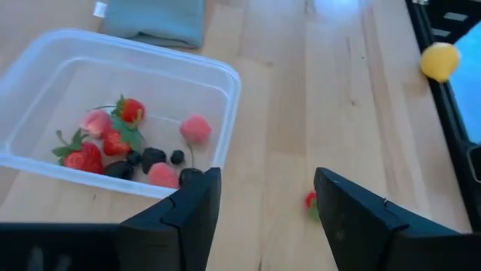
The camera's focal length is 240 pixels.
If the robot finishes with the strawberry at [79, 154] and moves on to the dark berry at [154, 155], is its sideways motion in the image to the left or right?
right
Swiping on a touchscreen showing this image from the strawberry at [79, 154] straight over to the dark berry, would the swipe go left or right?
right
